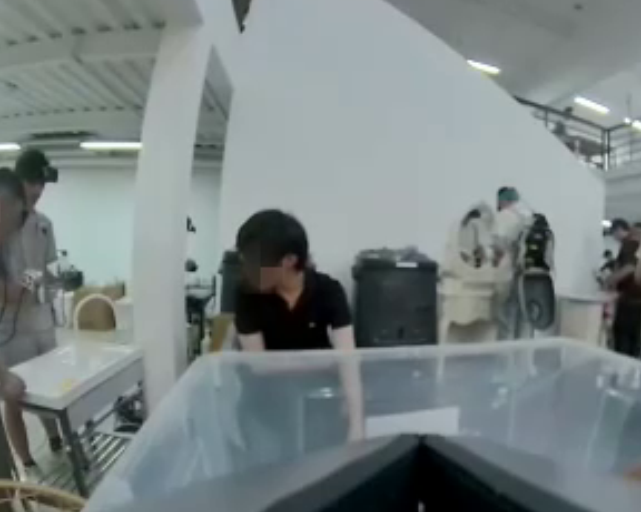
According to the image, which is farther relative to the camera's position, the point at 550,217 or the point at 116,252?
the point at 116,252

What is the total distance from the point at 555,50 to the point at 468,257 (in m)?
5.890

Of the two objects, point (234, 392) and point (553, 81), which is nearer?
point (234, 392)

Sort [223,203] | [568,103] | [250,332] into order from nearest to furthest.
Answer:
[250,332] → [223,203] → [568,103]

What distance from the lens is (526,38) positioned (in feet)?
17.066

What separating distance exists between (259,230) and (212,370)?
737 mm

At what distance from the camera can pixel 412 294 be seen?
6.880 ft

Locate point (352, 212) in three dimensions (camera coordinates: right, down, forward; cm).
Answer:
(25.9, -36.3, 279.1)

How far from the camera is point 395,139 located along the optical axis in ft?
9.294

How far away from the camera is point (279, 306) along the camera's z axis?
1.230m

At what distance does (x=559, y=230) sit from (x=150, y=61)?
4271mm

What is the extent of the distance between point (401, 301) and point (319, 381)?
1.720m

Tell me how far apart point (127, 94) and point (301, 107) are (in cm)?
199.9

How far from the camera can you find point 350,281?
9.113ft

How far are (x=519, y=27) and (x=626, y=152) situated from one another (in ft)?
10.580

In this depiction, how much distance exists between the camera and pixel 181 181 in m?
1.946

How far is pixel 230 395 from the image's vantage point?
43.4 cm

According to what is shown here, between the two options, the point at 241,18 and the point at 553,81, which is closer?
the point at 241,18

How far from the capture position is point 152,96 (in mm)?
1859

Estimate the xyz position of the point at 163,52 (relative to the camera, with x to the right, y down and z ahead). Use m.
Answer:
(-0.978, -1.185, 1.853)

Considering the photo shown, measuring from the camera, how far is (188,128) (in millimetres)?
1945

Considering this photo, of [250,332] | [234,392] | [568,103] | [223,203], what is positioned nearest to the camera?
[234,392]

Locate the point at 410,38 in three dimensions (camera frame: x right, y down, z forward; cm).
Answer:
(75.9, -210.3, 285.2)
